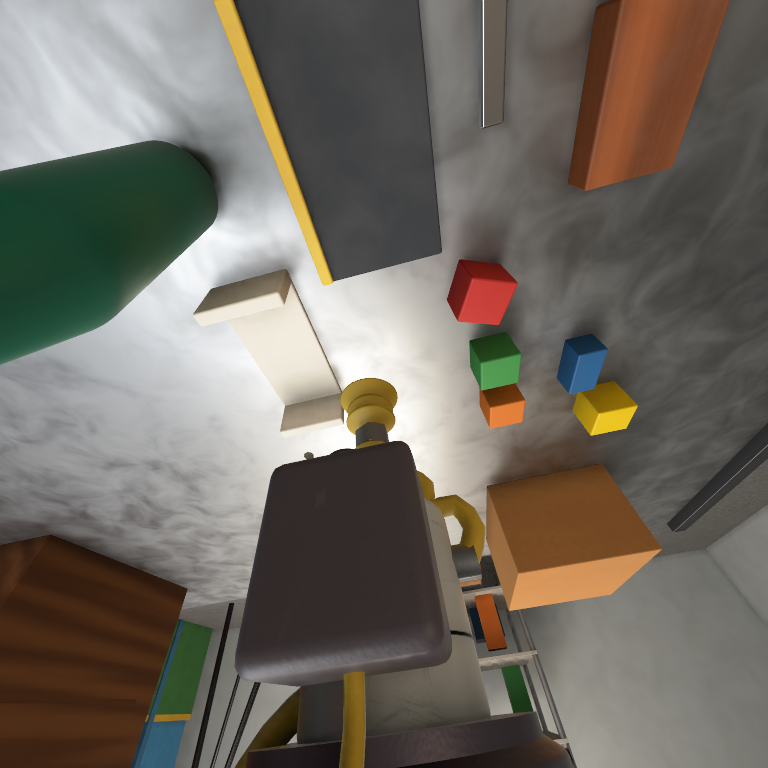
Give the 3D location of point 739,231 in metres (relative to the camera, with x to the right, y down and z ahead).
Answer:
(0.317, -0.136, 0.275)

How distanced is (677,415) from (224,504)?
28.28 inches

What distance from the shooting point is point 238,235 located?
0.240 m

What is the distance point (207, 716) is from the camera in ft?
9.538

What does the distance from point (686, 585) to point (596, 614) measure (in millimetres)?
1175

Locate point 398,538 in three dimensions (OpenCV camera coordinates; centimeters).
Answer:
(0.2, 2.6, 5.1)

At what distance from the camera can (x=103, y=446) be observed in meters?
0.389

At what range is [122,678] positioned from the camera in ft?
1.904

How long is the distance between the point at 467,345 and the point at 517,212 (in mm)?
130

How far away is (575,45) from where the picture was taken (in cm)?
18.7

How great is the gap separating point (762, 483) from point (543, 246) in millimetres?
4255

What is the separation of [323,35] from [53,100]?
0.164 metres

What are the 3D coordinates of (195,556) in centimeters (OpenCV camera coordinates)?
(-39.1, 35.8, 64.1)

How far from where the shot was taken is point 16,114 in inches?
7.28

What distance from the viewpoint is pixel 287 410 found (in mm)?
355

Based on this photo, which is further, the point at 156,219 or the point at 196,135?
the point at 196,135

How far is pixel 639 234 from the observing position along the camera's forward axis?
0.882ft

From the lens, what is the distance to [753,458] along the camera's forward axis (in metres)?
0.528

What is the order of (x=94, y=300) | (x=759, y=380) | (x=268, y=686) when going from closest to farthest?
1. (x=94, y=300)
2. (x=759, y=380)
3. (x=268, y=686)

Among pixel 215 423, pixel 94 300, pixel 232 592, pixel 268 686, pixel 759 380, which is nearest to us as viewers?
pixel 94 300

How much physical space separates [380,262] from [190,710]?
19.778 ft

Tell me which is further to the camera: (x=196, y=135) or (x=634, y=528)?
(x=634, y=528)

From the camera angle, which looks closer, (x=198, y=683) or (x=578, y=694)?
(x=578, y=694)
